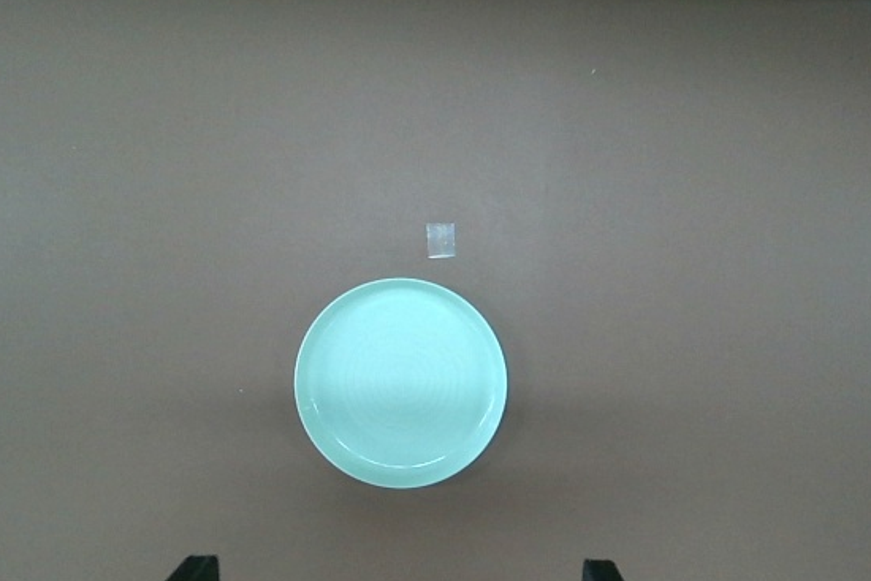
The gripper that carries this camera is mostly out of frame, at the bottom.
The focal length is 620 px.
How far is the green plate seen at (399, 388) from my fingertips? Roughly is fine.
About 39 centimeters from the green plate seen at (399, 388).
